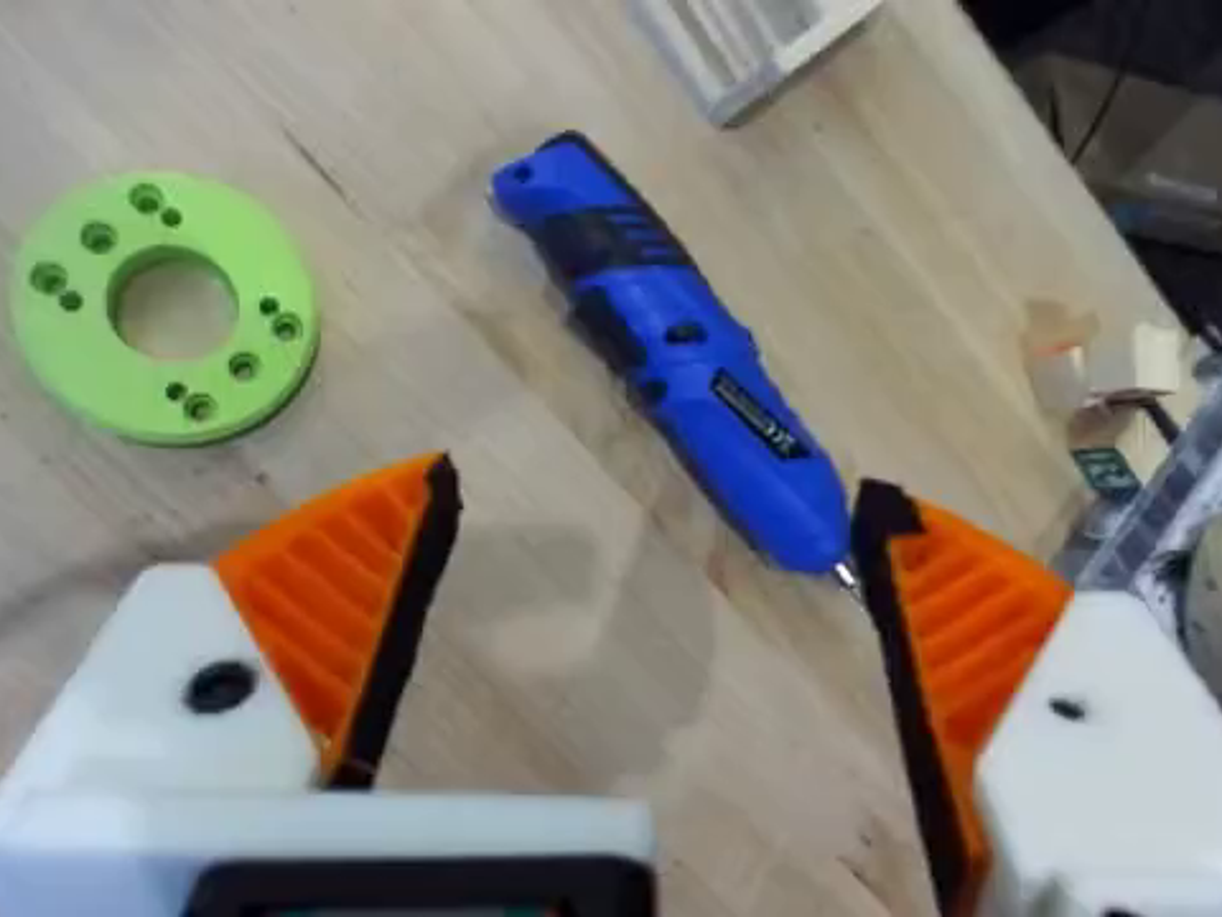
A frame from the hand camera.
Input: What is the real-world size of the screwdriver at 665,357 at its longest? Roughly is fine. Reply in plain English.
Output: Along its longest axis, the screwdriver at 665,357 measures 0.20 meters.
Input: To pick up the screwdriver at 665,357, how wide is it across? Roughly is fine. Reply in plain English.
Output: The screwdriver at 665,357 is roughly 0.05 meters across.
